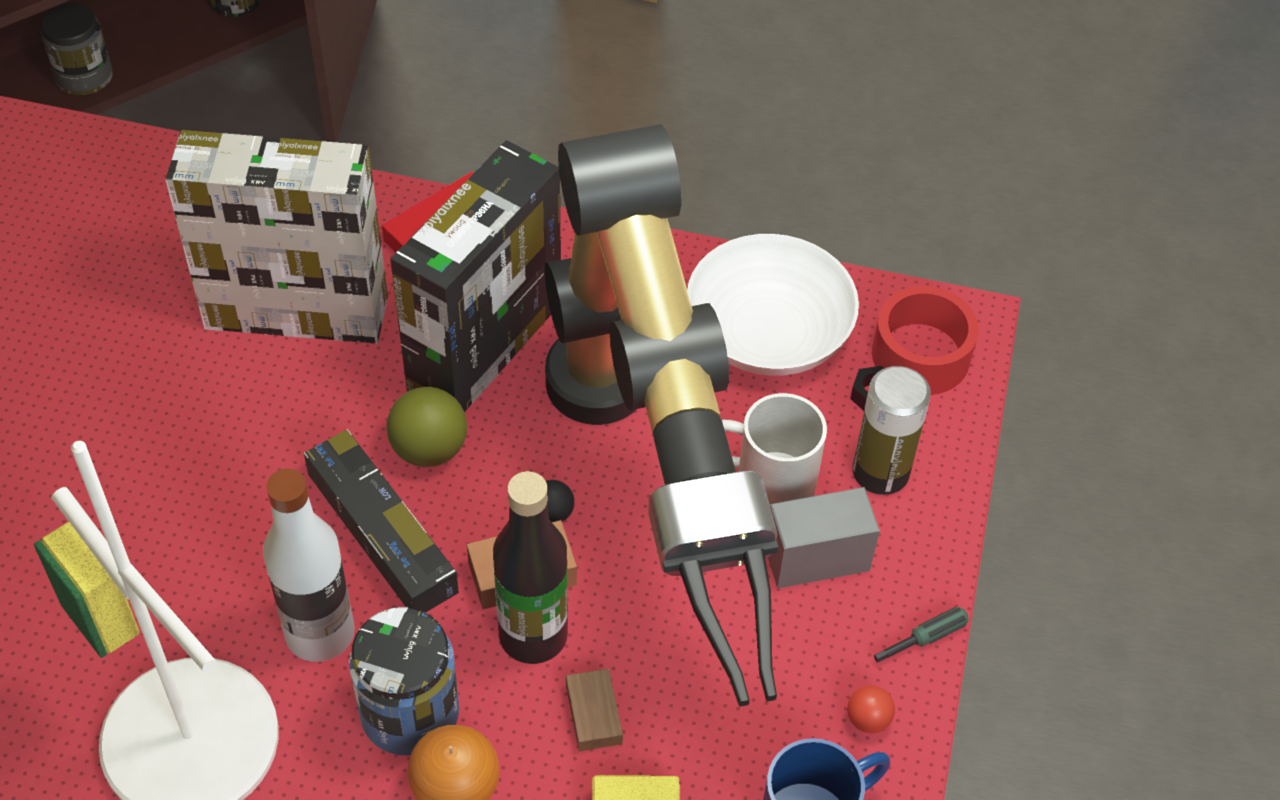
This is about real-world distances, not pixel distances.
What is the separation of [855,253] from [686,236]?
0.840m

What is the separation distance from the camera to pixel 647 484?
1.732m

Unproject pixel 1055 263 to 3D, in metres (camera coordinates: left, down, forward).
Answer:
(-0.593, -0.195, 2.702)

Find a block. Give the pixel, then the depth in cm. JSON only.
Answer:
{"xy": [823, 537], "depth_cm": 162.1}

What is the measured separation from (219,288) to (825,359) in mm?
569

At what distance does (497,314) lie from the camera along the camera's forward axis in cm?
172.9

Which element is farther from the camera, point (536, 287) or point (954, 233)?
point (954, 233)

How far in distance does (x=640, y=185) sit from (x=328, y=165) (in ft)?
1.145

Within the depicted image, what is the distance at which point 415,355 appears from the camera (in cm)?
172.3

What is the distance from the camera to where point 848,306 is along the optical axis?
1.816 m

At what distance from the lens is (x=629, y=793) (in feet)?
5.003

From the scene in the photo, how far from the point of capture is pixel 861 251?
2706 mm

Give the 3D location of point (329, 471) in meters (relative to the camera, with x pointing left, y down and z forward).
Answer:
(0.276, 0.064, 1.686)

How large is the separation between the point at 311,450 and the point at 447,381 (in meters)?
0.137

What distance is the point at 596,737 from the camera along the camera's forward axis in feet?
5.128

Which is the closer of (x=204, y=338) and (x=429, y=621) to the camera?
(x=429, y=621)

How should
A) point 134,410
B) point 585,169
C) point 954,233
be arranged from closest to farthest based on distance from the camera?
point 585,169 < point 134,410 < point 954,233

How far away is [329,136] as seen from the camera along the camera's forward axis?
277.8 centimetres
